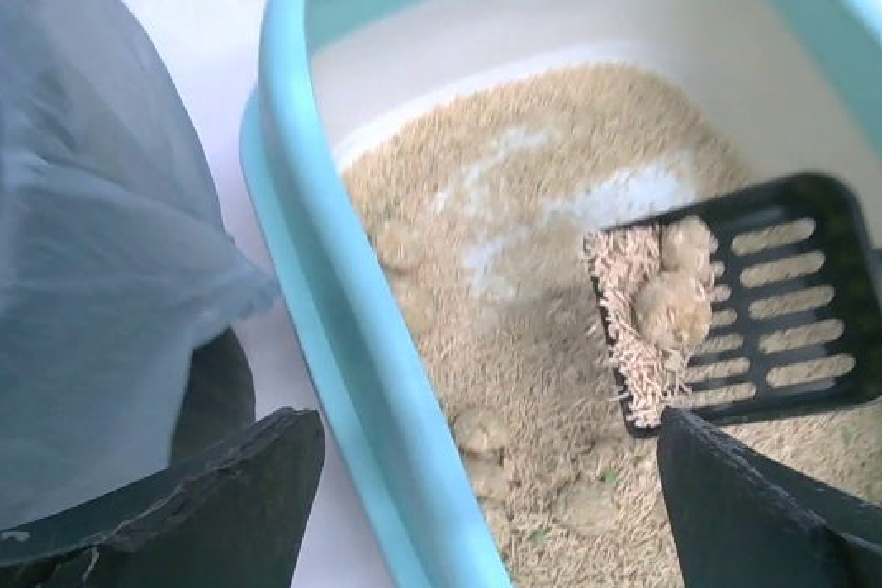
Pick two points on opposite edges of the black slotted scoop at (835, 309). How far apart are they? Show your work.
Real span ≈ 10.0 cm
Opposite edges: (801, 173), (859, 405)
Apparent span = √((859 - 801)² + (405 - 173)²) = 239 px
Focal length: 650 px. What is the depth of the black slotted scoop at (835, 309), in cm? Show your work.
Distance = focal length · real span / apparent span = 650 · 10.0 / 239 = 27.2 cm
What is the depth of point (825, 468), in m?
0.385
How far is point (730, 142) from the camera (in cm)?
44.2
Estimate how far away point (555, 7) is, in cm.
40.4
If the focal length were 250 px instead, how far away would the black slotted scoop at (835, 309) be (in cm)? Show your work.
Distance = focal length · real span / apparent span = 250 · 10.0 / 239 = 10.5 cm
